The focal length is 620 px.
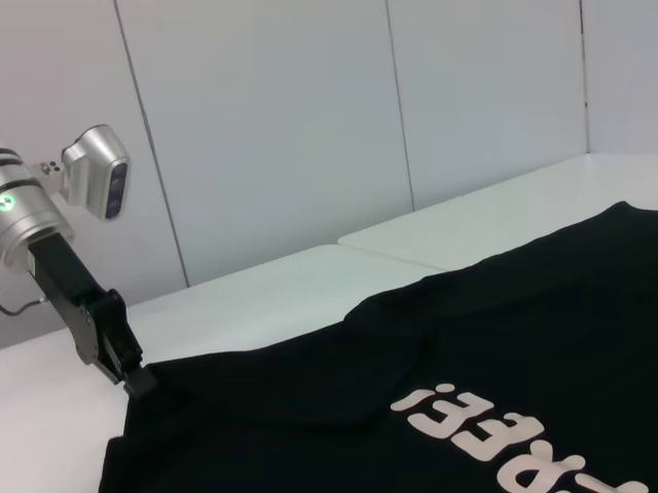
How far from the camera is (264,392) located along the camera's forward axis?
0.496 metres

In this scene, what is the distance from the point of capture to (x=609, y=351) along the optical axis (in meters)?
0.472

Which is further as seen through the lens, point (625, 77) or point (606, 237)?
point (625, 77)

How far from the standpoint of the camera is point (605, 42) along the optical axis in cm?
111.4

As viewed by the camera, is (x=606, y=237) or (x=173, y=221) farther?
(x=173, y=221)

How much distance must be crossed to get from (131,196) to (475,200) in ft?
1.784

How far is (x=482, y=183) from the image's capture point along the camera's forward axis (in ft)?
3.688

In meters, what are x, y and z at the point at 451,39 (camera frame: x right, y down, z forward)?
(0.193, -0.347, 1.038)

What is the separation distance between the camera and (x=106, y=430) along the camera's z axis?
50.5cm

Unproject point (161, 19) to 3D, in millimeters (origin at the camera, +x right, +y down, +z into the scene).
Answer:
(-229, -304, 829)

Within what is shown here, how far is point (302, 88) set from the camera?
0.933 m

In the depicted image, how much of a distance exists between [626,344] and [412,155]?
0.620 metres

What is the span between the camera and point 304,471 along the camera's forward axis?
1.275 ft

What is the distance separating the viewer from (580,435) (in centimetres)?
37.7

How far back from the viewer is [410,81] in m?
1.018

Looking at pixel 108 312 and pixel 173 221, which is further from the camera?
pixel 173 221

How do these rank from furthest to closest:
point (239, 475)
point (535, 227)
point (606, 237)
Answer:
point (535, 227) → point (606, 237) → point (239, 475)

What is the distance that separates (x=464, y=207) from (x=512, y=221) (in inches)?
5.57

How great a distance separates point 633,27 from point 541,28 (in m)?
0.149

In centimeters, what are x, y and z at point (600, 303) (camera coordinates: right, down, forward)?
(23.6, 4.9, 55.8)

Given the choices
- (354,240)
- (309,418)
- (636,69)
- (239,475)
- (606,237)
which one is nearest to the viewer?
(239,475)

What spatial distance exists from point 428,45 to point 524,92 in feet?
0.727

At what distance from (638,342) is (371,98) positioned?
2.048 feet
